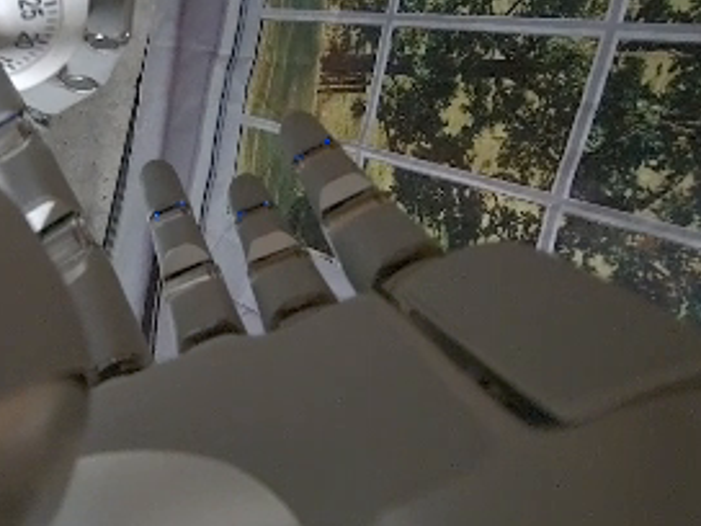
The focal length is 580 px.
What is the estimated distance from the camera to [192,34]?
0.82m

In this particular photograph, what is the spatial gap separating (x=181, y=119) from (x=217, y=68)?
101 mm

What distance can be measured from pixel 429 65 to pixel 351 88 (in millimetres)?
89

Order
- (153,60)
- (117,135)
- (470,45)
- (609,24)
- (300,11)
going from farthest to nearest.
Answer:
(117,135)
(153,60)
(300,11)
(470,45)
(609,24)

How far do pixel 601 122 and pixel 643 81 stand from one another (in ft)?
0.12

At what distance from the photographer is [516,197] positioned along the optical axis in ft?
1.89

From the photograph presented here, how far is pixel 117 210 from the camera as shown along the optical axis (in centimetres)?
97.5

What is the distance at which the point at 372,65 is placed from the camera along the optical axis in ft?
2.12

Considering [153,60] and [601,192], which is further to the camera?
[153,60]

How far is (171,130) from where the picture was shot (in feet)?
2.83

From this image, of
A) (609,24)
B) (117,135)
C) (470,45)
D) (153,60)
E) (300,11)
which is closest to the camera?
(609,24)

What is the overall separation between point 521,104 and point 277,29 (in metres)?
0.31

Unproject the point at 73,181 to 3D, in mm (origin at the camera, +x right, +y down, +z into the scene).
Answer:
(-494, -132, 952)

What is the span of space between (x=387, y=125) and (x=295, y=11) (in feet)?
0.62

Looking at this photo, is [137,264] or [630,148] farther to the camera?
[137,264]

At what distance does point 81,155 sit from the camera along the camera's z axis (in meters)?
0.95

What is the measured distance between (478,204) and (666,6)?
189 millimetres

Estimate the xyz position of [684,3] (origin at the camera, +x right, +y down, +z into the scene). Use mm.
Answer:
(224, -174, 499)

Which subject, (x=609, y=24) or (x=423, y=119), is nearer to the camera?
(x=609, y=24)

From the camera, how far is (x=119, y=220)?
0.96 metres

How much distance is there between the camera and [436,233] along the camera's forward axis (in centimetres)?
62.5

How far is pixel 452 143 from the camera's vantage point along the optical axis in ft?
1.98

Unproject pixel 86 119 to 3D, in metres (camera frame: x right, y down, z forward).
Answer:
(-0.461, -0.233, 0.931)
